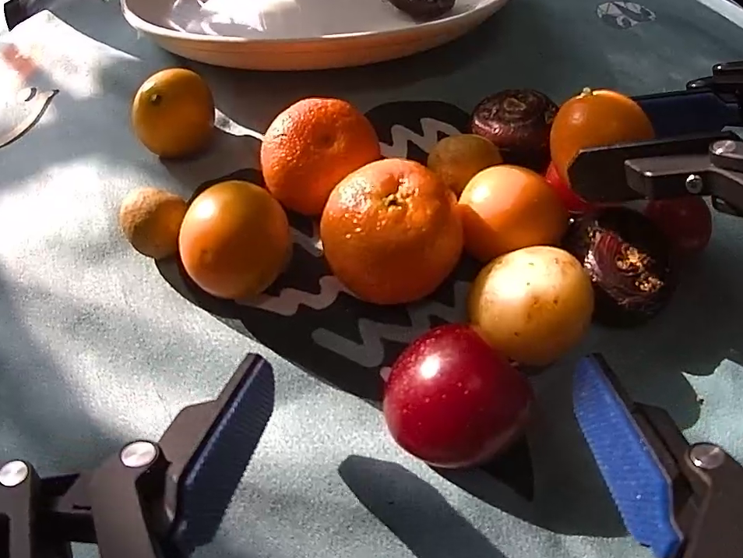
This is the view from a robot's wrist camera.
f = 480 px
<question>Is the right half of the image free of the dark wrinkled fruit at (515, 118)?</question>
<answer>no</answer>
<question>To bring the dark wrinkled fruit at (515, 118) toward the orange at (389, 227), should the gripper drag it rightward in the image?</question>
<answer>no</answer>
